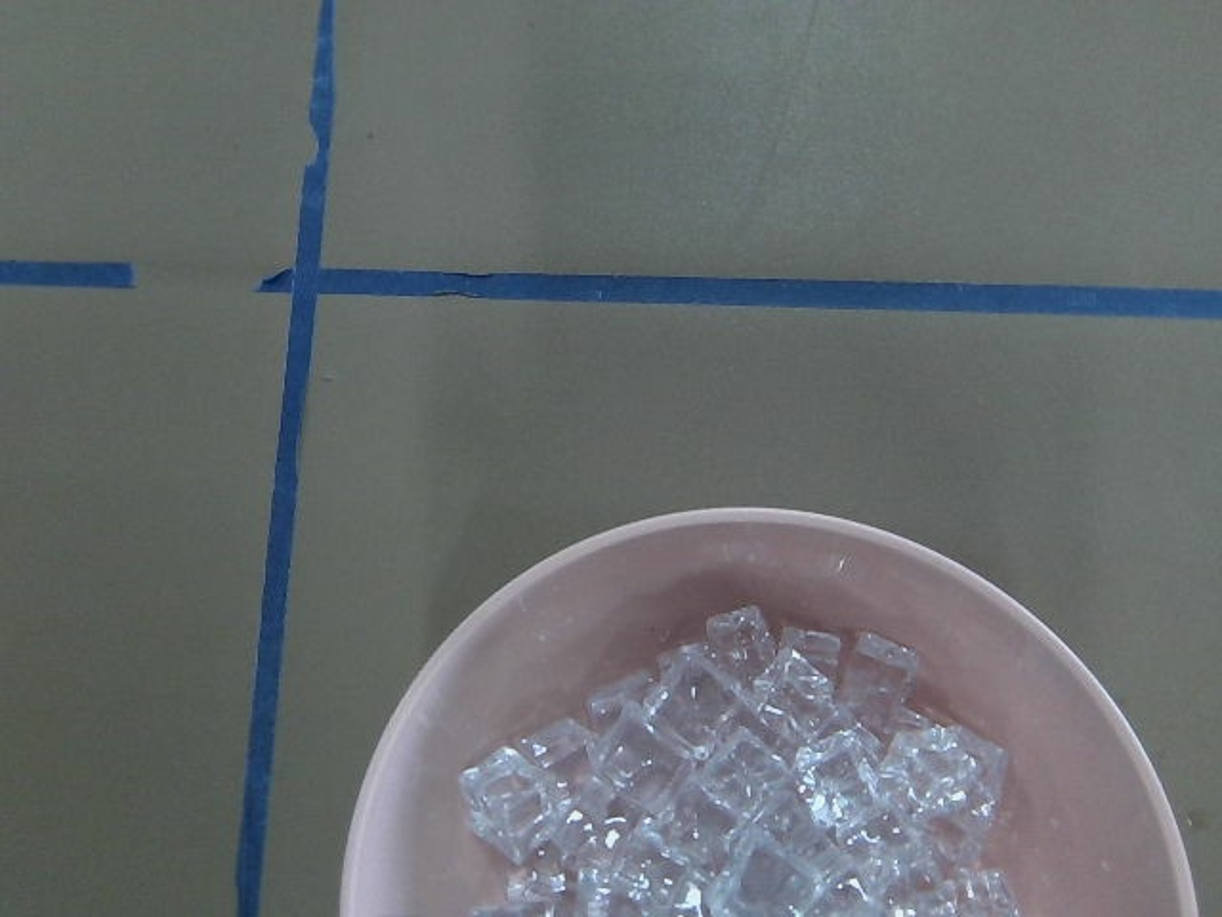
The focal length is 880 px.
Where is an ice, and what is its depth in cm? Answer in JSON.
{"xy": [739, 640], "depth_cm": 28.4}
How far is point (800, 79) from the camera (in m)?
0.328
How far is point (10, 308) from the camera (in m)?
0.356
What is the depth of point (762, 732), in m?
0.268
